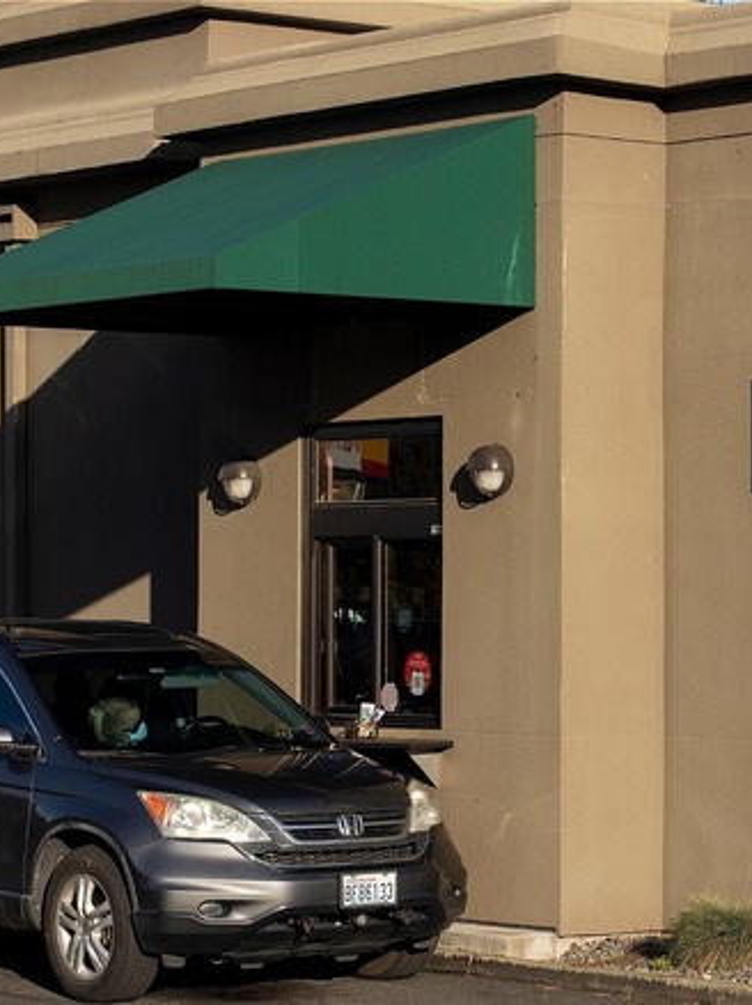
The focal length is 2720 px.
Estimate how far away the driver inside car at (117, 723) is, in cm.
1339.1
